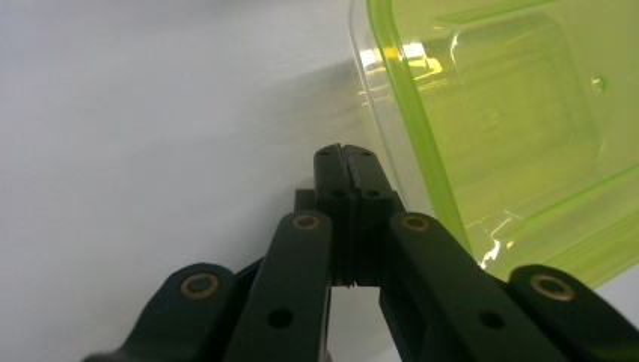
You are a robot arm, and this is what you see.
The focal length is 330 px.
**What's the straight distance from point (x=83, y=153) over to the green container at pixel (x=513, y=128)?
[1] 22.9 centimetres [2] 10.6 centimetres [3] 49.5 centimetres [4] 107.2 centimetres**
[1]

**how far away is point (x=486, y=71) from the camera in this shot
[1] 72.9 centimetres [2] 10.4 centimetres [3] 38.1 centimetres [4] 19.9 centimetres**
[4]

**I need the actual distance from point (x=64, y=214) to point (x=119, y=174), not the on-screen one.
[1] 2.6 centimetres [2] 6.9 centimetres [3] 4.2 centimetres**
[1]

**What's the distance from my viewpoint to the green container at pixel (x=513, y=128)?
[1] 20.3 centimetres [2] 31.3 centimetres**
[1]

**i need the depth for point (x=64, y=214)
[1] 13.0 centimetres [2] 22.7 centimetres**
[1]

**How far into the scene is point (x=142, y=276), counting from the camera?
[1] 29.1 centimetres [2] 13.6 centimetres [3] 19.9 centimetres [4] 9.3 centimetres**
[2]

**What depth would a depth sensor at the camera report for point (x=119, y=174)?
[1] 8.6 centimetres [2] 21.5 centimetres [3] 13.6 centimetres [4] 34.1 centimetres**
[3]

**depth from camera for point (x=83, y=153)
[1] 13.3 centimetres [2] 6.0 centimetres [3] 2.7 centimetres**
[1]

